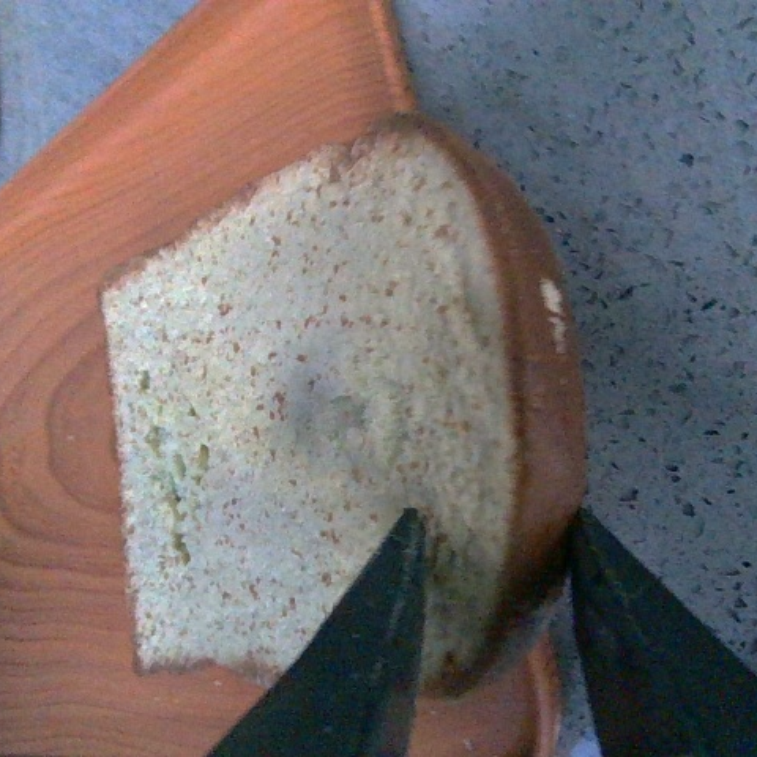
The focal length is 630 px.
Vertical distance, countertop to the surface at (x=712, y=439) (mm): 0
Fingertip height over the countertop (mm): 34
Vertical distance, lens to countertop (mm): 125
